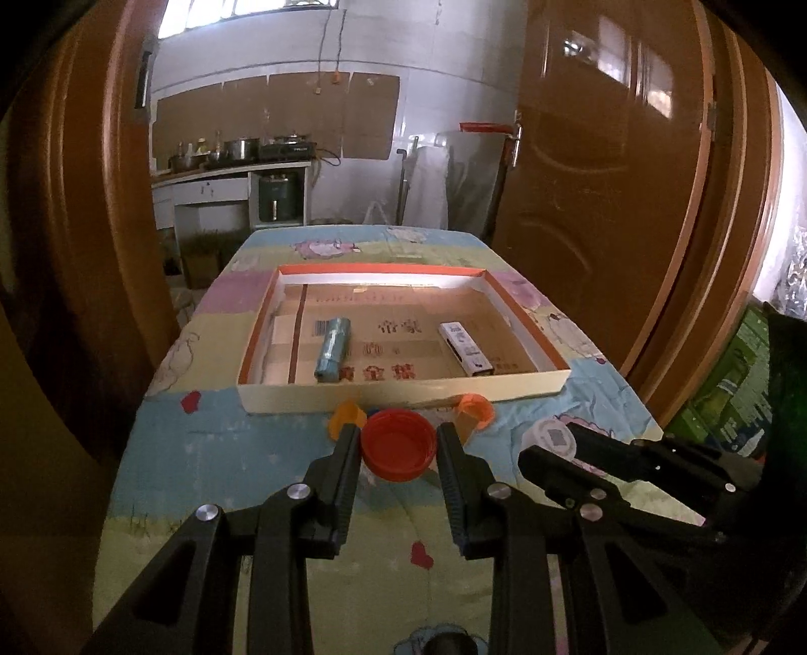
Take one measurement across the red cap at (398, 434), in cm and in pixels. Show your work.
Actual size ≈ 2.9 cm
Edges: (398, 409), (398, 481)
Apparent size = 481 − 409 = 72 px
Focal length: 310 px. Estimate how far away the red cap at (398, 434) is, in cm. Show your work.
Depth = focal length × actual size ÷ apparent size = 310 × 2.9 ÷ 72 = 12.5 cm
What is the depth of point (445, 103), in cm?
163.8
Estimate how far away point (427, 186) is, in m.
1.364
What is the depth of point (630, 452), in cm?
11.8
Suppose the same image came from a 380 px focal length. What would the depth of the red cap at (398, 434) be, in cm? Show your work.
Depth = focal length × actual size ÷ apparent size = 380 × 2.9 ÷ 72 = 15.3 cm
